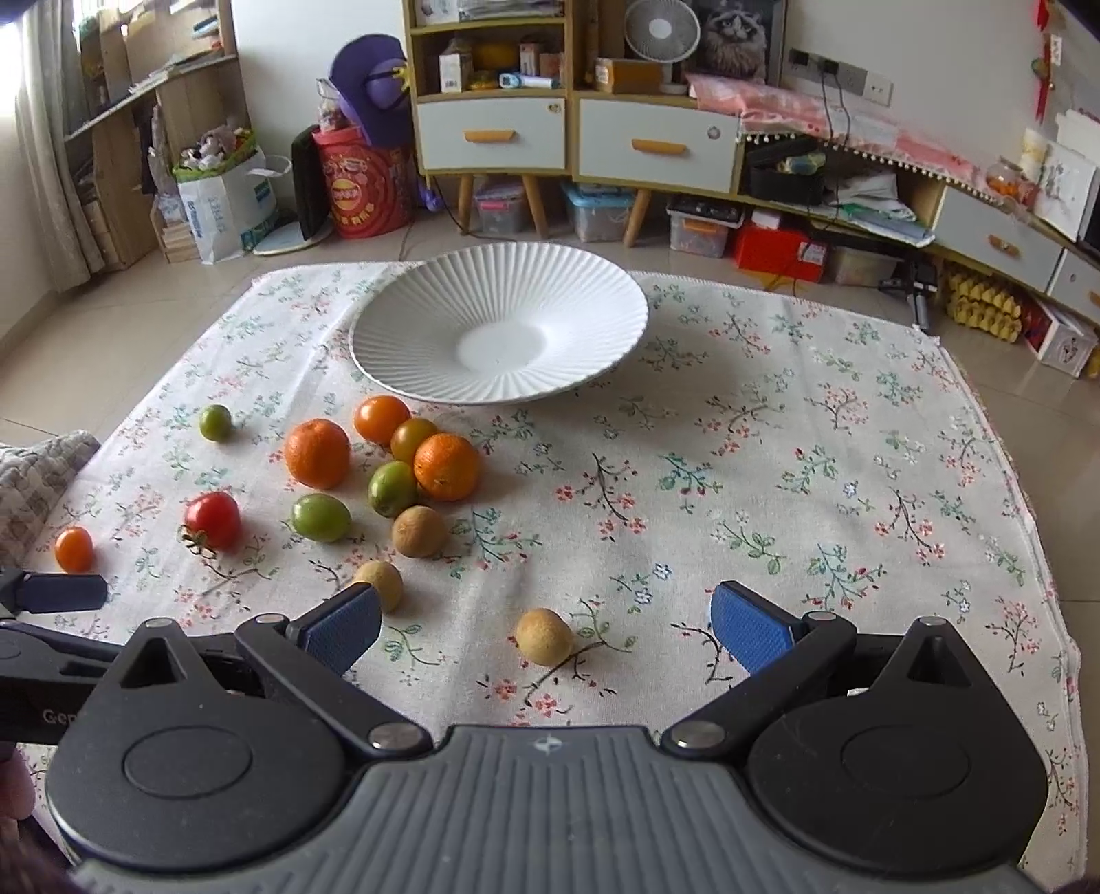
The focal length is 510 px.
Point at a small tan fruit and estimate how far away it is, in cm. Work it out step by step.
Location: (418, 532)
Edge pixels: (391, 532), (447, 532)
Size in the image = 447 - 391 = 56 px
Physical size ≈ 3.0 cm
Distance = focal length × physical size / size in the image = 510 × 3.0 / 56 = 27.3 cm
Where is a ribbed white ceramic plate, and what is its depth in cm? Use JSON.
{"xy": [502, 321], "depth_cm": 39.9}
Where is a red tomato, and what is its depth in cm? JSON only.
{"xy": [212, 516], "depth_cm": 25.5}
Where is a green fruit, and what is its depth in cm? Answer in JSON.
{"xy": [318, 516], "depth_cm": 26.1}
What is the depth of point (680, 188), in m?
1.051
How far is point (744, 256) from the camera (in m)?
1.133
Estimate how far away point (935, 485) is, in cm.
28.8
